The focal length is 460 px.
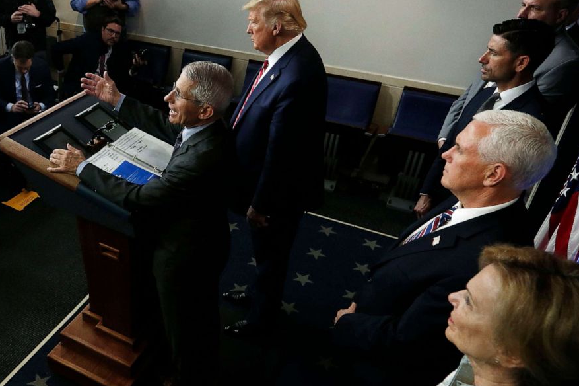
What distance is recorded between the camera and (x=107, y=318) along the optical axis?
2270 mm

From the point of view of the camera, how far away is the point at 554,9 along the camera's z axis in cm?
334

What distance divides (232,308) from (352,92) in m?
2.70

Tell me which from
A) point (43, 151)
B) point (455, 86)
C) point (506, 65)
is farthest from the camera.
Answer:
point (455, 86)

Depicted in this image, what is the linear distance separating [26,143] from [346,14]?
377 cm

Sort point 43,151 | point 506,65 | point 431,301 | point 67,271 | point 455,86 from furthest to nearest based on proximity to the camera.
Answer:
point 455,86, point 67,271, point 506,65, point 43,151, point 431,301

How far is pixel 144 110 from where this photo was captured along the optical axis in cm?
224

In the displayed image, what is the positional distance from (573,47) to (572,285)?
288 centimetres

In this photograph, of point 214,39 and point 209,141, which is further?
point 214,39

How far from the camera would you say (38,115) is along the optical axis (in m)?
1.89

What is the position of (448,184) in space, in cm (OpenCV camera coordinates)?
(56, -3, 164)

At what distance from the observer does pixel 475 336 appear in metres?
1.10

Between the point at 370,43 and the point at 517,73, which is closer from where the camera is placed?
the point at 517,73

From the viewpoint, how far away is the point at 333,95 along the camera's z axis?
4.80 m

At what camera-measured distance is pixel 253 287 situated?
9.43 feet

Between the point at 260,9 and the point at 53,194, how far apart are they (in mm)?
1273

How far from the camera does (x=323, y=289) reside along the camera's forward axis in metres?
3.31

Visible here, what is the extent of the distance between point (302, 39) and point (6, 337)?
2.33 m

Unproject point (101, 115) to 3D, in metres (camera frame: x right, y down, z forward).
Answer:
(-0.82, -0.34, 2.05)

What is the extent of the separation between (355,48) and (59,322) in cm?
371

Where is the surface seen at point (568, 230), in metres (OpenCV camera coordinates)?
(1.40, 0.19, 2.31)

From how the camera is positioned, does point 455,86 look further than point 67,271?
Yes

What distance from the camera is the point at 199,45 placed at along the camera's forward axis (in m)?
5.47
